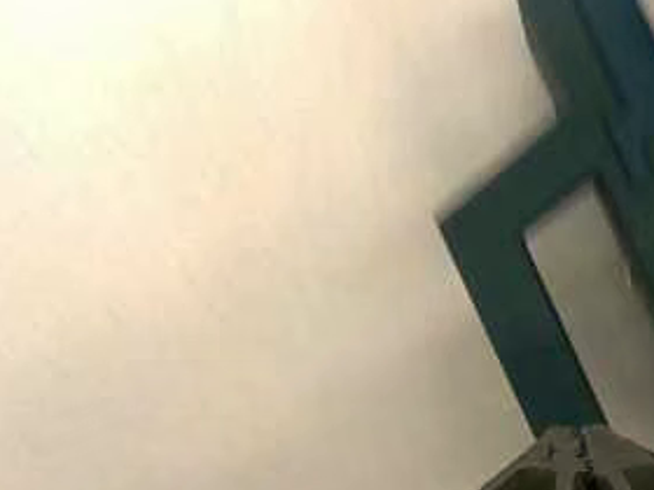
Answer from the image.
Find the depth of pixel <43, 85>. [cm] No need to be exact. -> Approximately 34 centimetres
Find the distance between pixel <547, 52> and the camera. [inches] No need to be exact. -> Approximately 8 inches
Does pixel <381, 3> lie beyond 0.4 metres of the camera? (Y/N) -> N
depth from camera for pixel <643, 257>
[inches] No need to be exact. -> Approximately 8 inches
